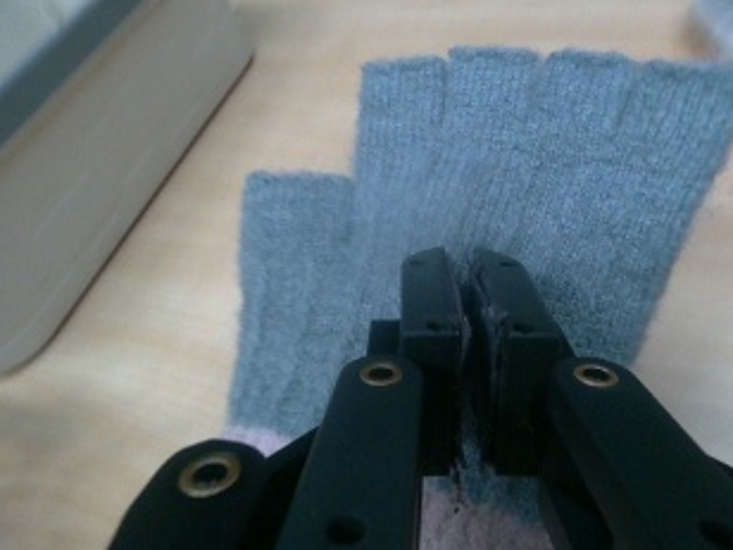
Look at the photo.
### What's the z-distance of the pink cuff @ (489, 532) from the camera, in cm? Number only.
9.1

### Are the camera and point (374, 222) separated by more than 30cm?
nope

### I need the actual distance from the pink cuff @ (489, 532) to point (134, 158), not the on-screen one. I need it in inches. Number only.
9.7

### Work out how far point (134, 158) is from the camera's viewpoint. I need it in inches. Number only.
10.5

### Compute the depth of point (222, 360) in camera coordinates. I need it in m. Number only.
0.215

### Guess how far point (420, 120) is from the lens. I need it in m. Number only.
0.130

